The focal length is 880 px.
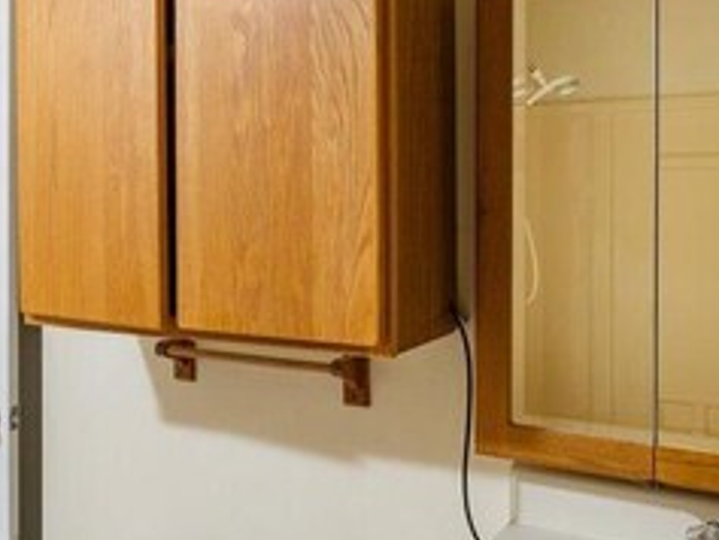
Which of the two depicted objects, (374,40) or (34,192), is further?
(34,192)

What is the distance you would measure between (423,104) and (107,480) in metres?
1.14

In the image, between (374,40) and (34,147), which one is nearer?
(374,40)

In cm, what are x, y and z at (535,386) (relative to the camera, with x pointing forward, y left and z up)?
(154, -27, -18)

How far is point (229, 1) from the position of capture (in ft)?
4.54

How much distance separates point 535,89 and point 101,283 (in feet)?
2.68

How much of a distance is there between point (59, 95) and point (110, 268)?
13.3 inches

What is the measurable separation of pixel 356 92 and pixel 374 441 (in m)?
0.70

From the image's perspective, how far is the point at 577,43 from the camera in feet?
4.82

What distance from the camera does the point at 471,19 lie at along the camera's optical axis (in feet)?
5.13

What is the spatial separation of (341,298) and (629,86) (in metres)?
0.57

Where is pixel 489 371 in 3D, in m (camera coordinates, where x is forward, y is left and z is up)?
(1.55, -0.20, -0.16)

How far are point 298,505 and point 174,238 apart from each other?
0.61m

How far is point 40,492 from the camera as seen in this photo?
2149 millimetres

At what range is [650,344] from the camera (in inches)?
58.6

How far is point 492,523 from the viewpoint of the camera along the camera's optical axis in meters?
1.61

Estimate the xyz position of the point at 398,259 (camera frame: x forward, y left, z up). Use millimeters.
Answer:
(1360, -50, 20)

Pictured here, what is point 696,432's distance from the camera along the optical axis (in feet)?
4.78

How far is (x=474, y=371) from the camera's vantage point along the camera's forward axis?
1.57 metres

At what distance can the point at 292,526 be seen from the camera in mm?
1775
